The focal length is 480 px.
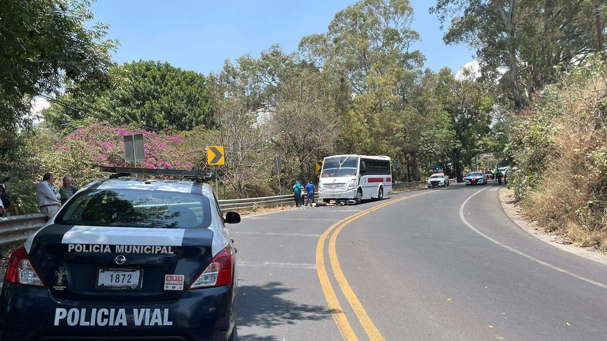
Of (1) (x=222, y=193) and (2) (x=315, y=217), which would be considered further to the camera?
(1) (x=222, y=193)

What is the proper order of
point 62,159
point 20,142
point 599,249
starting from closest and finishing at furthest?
point 599,249 → point 20,142 → point 62,159

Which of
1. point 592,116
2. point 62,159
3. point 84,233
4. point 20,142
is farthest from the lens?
point 62,159

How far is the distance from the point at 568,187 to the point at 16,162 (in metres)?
19.0

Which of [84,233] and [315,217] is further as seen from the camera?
[315,217]

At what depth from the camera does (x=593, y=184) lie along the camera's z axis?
38.4ft

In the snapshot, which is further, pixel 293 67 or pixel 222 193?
pixel 293 67

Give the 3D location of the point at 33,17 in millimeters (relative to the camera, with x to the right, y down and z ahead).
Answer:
(-4148, -2360, 7368)

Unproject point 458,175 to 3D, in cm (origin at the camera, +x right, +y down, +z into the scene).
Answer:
(2169, 71, 6687)

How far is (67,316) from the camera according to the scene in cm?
333

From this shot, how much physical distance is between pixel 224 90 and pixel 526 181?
3438 cm

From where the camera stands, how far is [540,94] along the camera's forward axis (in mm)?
21110

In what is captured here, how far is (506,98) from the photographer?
137ft

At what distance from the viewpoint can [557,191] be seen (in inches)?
529

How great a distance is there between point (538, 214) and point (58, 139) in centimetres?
2434

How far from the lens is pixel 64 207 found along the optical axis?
4.16m

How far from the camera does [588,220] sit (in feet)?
38.0

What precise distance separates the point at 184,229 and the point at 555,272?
666 cm

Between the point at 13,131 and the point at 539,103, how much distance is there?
20225 mm

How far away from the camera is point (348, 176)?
2762 centimetres

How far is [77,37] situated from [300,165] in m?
23.7

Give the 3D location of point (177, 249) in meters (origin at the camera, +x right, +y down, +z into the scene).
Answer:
(-0.94, 0.59, 3.57)

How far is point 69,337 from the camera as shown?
3304mm
